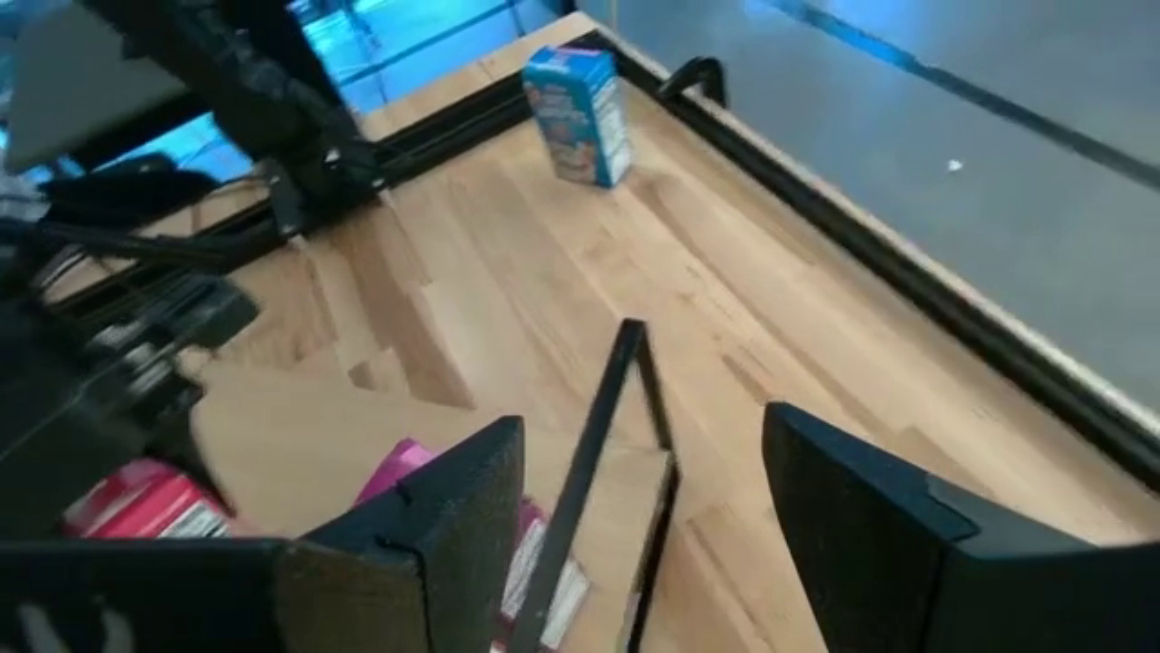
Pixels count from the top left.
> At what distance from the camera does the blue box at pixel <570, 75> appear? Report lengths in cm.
50.1 cm
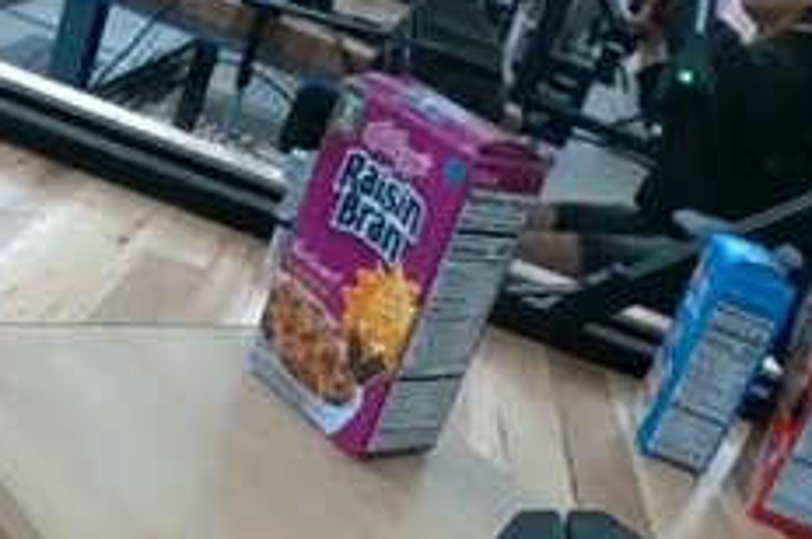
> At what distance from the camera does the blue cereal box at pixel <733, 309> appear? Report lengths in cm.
64.0 cm
